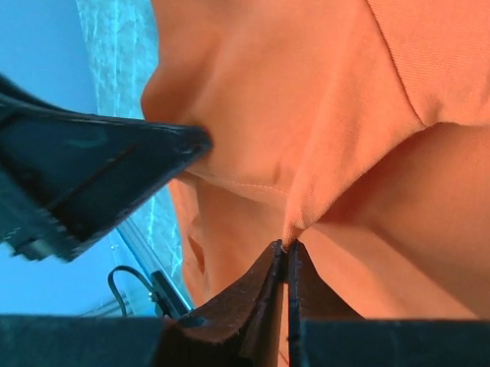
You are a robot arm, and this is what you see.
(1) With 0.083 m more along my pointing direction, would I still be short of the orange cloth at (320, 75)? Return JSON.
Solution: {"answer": false}
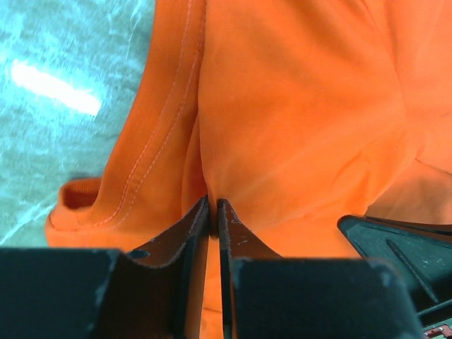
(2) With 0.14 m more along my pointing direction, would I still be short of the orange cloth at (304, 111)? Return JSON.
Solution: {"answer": false}
